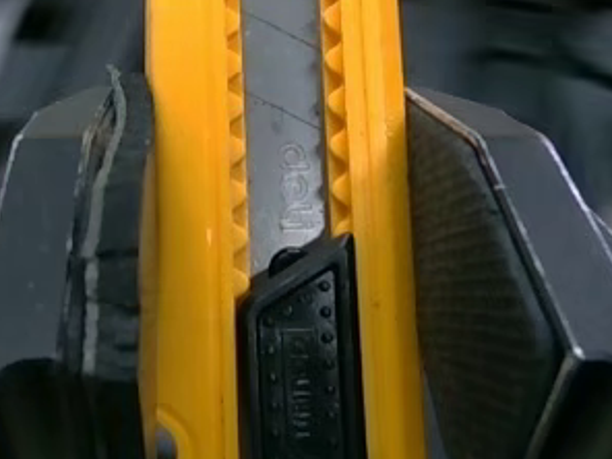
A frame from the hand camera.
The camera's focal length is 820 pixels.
Query: Along the viewing direction, how far away is the spot at x=391, y=362 (cm)?
Result: 8.2
Query: dist the spot at x=369, y=400 to the spot at x=441, y=420 (cm)?
Result: 0.8
Query: Can you tell how far the spot at x=453, y=385 is from the camera (cm)?
Result: 7.4
Query: Depth reading at the spot at x=369, y=400 (cm)?
Result: 8.2
Query: What distance is the spot at x=426, y=307 from the camera at (cm)?
Result: 8.0
